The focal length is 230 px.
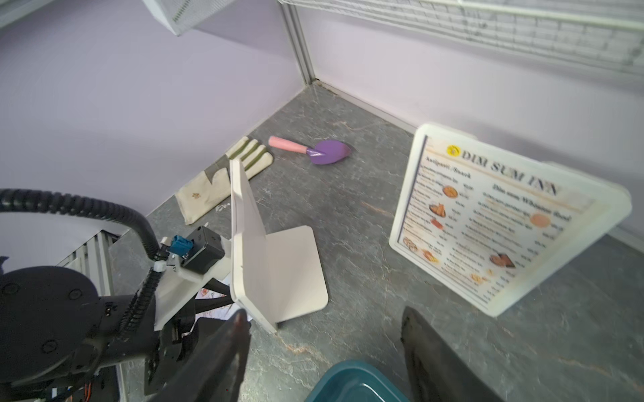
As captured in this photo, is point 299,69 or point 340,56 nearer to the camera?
point 340,56

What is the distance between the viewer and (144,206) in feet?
2.00

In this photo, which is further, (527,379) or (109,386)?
(109,386)

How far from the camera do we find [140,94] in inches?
19.66

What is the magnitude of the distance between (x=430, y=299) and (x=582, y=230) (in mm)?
201

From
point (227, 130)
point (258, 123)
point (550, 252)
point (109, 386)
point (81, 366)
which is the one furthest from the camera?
point (258, 123)

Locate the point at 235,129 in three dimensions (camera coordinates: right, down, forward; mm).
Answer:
(-263, -184, 675)

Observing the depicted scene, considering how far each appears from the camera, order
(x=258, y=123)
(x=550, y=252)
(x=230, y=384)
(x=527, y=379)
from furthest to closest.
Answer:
(x=258, y=123) → (x=527, y=379) → (x=550, y=252) → (x=230, y=384)

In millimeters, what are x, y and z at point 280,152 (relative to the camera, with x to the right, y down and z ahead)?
(-111, -105, 587)

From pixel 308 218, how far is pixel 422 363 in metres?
0.39

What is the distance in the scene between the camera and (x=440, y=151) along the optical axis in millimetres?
242

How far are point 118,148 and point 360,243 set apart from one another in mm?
581

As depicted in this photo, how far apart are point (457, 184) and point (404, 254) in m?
0.17

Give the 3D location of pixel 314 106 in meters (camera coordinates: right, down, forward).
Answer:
(-0.025, -0.239, 0.650)

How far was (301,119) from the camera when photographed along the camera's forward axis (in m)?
0.63

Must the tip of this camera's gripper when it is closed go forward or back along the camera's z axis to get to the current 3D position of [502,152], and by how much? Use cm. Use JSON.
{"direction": "forward", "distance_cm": 10.7}

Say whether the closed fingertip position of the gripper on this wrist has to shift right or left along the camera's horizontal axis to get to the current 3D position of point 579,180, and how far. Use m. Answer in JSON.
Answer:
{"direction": "right", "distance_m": 0.199}

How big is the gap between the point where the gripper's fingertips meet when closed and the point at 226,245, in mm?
171

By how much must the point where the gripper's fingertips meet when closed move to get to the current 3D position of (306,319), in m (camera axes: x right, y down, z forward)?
(-0.029, 0.137, 0.272)

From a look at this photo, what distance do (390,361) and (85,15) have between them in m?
0.74

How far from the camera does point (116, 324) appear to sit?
0.19 meters

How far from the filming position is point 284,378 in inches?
13.18

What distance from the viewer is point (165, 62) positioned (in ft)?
1.65

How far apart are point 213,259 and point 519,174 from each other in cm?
29.0

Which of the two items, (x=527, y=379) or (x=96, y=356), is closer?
(x=96, y=356)

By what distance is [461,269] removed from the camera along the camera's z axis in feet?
1.00

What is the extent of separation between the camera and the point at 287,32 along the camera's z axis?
0.64 metres
